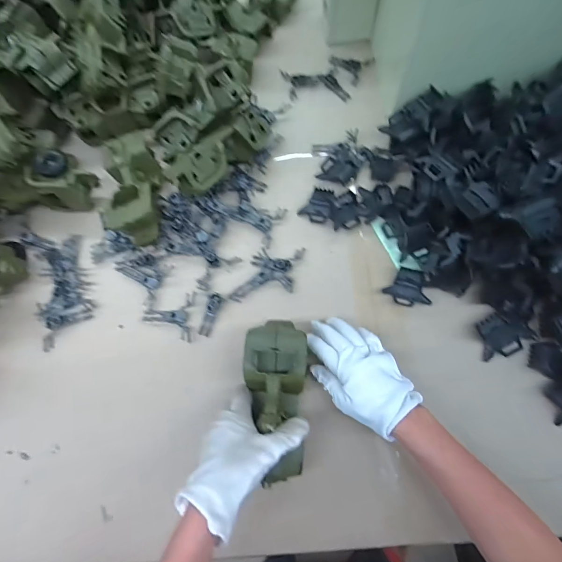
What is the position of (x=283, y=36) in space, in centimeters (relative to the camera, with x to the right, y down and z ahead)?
(0.5, -48.3, 68.6)

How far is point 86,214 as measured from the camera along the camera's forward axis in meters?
0.58

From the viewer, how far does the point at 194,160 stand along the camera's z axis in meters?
0.51

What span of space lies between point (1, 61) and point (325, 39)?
0.56m

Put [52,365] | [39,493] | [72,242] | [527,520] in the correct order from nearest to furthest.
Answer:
[527,520] < [39,493] < [52,365] < [72,242]

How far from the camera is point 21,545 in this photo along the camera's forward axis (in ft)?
1.39

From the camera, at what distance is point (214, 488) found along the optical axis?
32.3 cm

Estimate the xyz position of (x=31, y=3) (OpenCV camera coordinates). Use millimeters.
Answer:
(-419, -466, 582)

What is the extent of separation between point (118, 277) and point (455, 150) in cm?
54.3

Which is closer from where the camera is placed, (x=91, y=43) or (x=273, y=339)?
(x=273, y=339)

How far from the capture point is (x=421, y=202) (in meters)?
0.50

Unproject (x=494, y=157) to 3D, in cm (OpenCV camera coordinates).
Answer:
(27.6, -16.0, 44.9)

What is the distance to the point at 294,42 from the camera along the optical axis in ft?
2.22

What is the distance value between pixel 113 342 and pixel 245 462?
0.29 meters

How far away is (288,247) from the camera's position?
54.6cm

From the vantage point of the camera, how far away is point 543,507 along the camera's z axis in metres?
0.51

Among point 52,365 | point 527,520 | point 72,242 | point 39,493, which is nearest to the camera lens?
point 527,520

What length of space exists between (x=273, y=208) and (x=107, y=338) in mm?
324

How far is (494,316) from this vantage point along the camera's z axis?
468 millimetres

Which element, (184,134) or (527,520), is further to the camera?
(184,134)

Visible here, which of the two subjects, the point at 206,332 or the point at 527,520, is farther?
the point at 206,332

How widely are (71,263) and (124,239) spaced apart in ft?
0.29

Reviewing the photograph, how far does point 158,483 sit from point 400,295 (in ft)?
1.35
